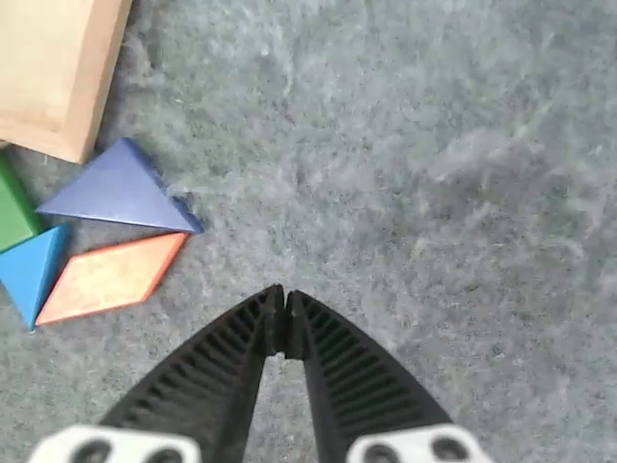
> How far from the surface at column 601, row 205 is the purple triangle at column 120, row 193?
roughly 21.0 centimetres
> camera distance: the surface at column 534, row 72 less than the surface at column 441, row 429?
no
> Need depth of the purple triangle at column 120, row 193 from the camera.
roughly 18.1 centimetres
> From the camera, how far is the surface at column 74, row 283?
roughly 18.7 centimetres
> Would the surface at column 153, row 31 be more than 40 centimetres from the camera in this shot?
no
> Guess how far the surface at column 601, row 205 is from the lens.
roughly 19.8 centimetres
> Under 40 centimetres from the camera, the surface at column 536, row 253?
yes
